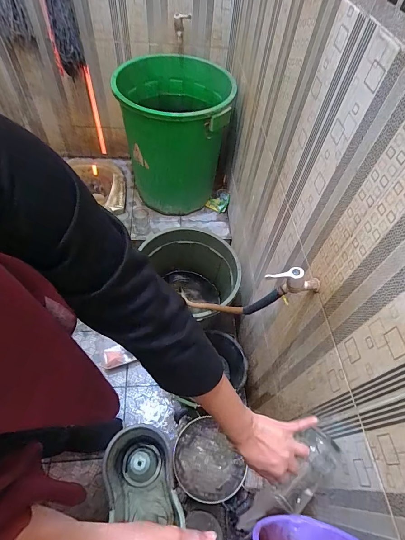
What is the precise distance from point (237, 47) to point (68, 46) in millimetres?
697

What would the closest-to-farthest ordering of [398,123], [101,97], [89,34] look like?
[398,123] → [89,34] → [101,97]

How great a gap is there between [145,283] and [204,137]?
1.037 m

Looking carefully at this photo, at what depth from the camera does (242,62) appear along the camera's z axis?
1.308 metres

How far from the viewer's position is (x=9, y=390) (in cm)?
22.7

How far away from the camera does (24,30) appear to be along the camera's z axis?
46.88 inches

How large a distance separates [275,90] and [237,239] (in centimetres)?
61.9

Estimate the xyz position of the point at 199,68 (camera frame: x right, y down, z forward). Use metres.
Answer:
(-0.015, -0.885, 1.324)

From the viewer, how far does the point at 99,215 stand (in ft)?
0.918

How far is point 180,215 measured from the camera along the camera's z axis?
1.537 m

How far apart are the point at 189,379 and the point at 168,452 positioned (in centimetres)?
81.2

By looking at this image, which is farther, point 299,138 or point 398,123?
point 299,138

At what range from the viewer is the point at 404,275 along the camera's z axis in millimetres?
411

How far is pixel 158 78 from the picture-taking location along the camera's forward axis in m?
1.395

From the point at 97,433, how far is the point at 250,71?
1536mm

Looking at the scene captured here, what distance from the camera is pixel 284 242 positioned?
2.725 feet

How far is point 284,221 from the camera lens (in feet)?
2.748

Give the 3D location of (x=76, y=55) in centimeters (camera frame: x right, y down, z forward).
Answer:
(-52.7, -89.7, 126.2)

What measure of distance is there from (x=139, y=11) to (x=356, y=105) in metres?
1.283

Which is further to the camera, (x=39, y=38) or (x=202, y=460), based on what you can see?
(x=39, y=38)

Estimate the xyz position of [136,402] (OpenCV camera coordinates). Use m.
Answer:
(-0.268, 0.538, 1.220)

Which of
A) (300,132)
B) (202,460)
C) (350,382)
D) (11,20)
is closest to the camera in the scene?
(350,382)

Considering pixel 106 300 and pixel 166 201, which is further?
pixel 166 201
